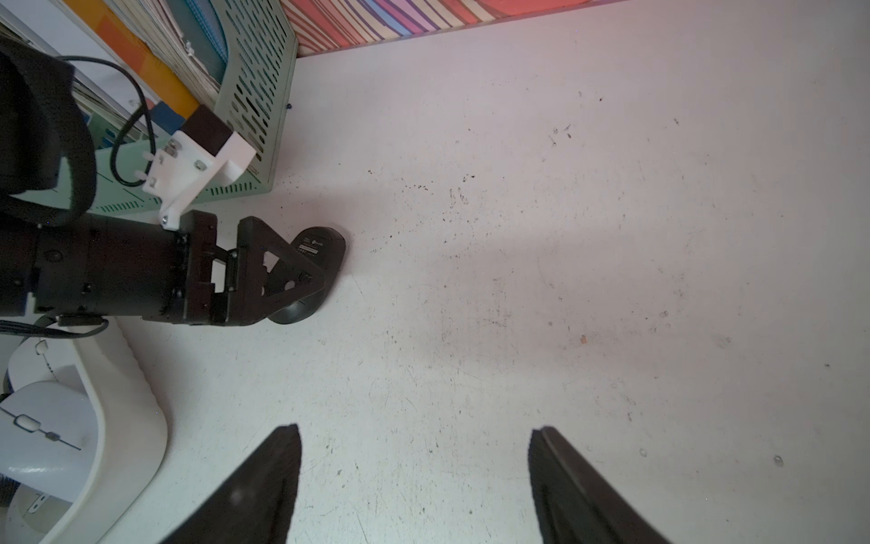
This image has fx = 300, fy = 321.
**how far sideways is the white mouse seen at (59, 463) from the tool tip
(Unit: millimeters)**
left 275 mm

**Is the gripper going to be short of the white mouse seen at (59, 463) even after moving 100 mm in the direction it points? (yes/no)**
no

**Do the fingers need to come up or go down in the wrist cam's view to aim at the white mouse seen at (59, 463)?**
down

